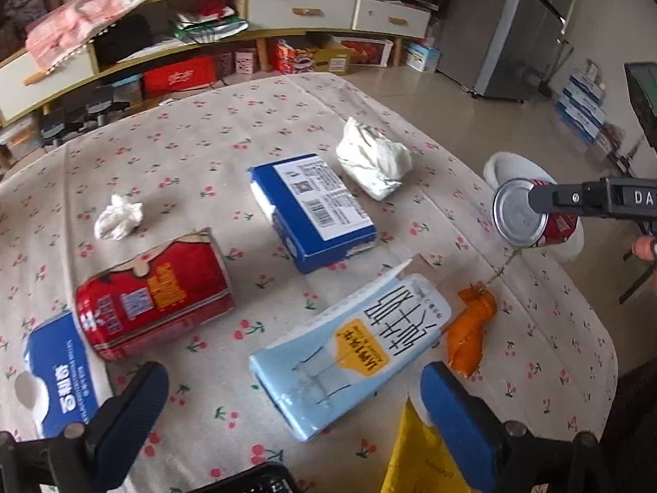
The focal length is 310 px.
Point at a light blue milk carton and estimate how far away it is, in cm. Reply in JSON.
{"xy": [356, 350], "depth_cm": 14.0}
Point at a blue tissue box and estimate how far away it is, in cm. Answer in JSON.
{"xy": [58, 380], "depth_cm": 12.8}
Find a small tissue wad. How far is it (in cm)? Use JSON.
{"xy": [118, 216], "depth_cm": 19.9}
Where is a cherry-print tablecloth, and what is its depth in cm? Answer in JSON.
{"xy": [187, 156], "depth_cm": 25.8}
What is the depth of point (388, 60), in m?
1.237
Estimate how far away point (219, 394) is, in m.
0.161
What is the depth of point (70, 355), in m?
0.136
